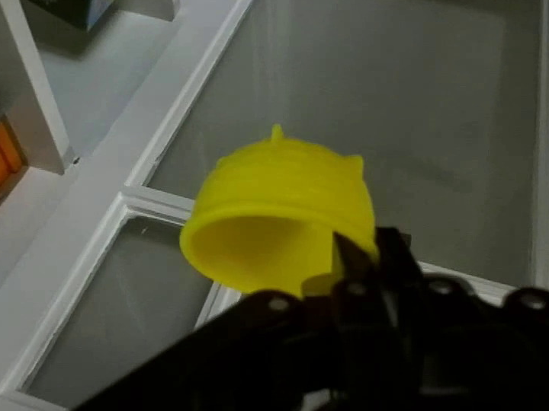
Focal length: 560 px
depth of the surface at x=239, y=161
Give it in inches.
~6.0 inches.
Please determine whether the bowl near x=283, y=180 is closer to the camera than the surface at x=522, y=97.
Yes.
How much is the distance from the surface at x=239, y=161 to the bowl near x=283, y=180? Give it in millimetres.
~16 millimetres.
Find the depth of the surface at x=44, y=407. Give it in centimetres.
~41.7 centimetres.
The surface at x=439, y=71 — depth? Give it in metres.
~0.741 metres.
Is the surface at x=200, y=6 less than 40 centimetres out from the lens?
No.
